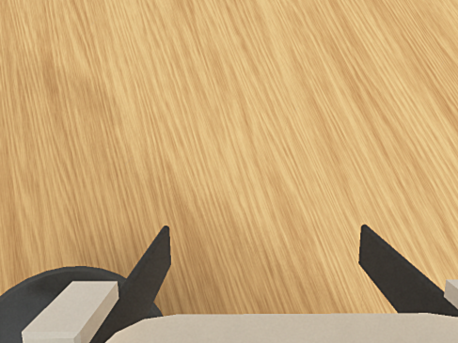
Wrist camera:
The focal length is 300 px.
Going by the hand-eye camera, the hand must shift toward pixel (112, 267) down.
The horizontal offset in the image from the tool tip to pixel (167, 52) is eight centimetres to the left.
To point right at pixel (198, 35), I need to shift five centimetres to the left and fifteen centimetres up.
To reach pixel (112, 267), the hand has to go left.
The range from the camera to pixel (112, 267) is twenty-three centimetres.
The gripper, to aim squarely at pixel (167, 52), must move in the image up.
